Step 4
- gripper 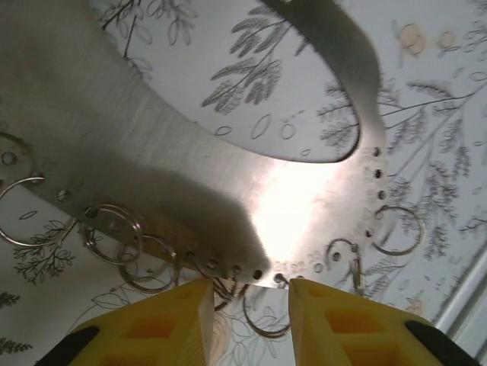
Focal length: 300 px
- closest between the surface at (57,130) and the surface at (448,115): the surface at (57,130)
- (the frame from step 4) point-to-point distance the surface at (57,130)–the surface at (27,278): 54 millimetres
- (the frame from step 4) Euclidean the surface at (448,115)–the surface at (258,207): 101 millimetres
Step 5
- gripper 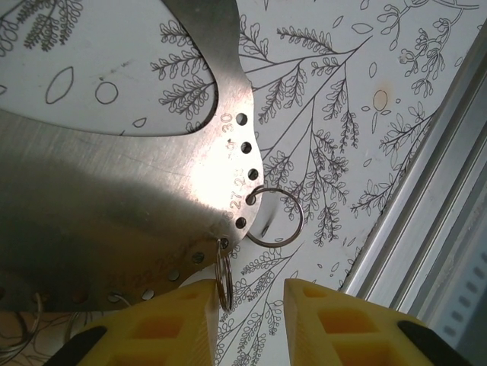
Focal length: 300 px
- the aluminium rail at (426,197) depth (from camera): 160 millimetres
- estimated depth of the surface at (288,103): 110 millimetres
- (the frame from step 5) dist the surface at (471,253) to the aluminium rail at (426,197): 70 millimetres
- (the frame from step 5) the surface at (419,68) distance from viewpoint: 138 millimetres
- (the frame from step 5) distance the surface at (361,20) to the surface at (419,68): 43 millimetres
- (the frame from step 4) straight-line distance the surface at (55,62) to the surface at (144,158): 41 millimetres
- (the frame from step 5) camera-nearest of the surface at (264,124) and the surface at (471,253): the surface at (264,124)
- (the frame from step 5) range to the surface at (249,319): 121 millimetres
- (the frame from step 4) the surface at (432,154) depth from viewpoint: 139 millimetres
